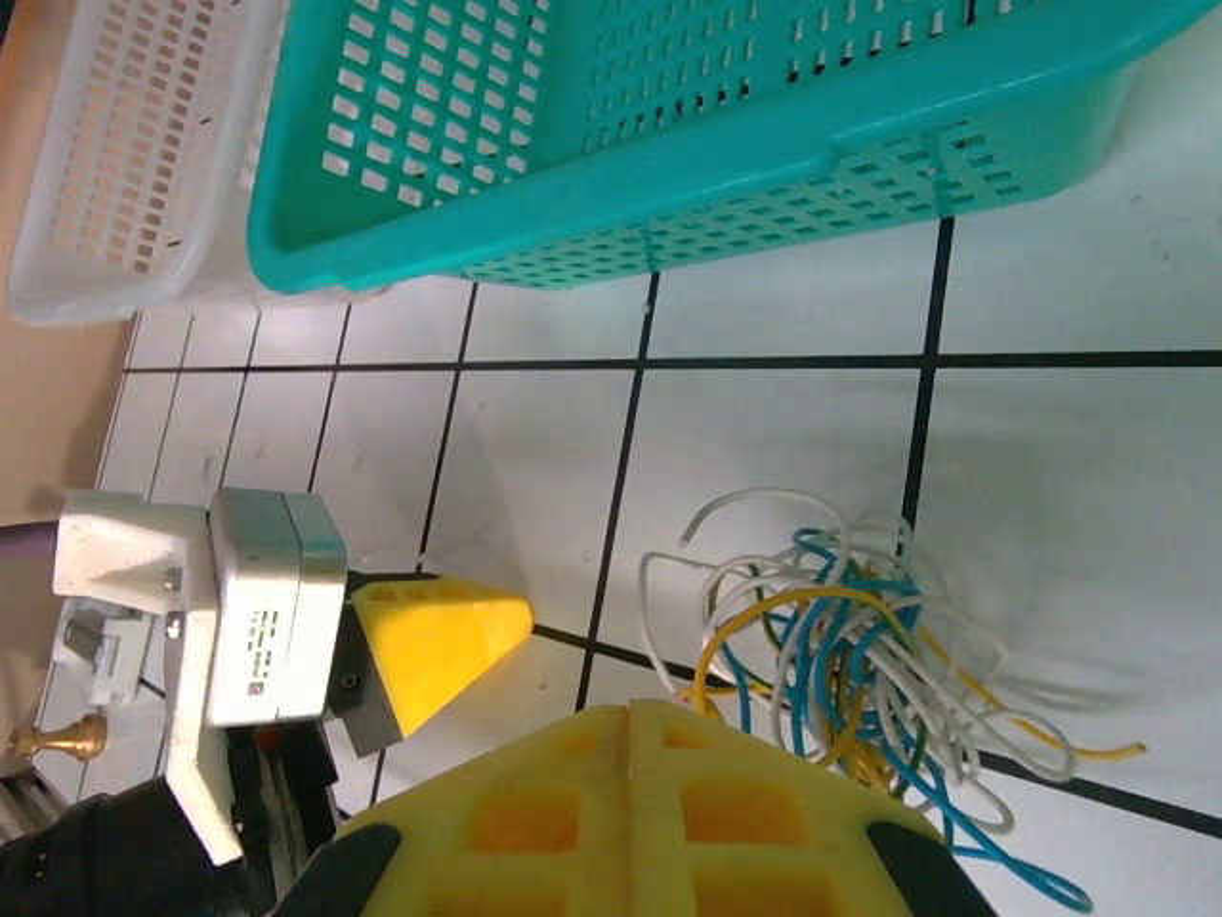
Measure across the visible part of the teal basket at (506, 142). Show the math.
True span ≈ 23.9 cm
Edges: (264, 146), (1104, 146)
Span in the image = 1104 − 264 = 840 px
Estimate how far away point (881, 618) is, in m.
0.173
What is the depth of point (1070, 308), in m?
0.188
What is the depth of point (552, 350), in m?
0.299
